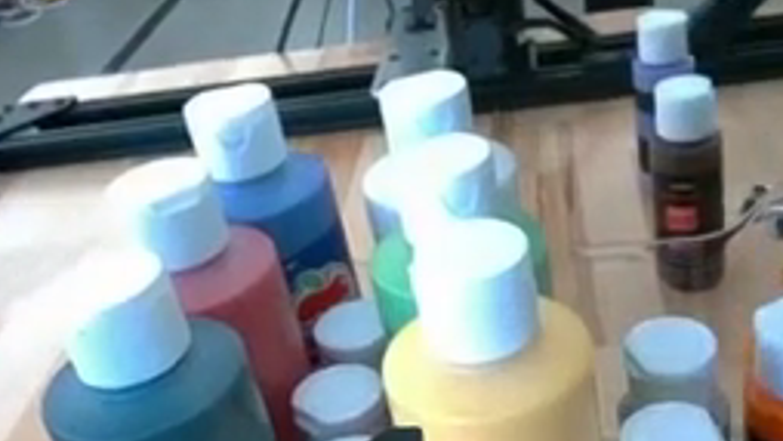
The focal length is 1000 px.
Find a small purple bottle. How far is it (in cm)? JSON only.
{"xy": [278, 195], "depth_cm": 31.3}
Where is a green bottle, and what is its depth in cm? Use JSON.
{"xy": [448, 177], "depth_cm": 25.4}
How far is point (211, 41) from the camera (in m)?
3.427
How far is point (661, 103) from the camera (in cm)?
44.6
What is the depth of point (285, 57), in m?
0.823
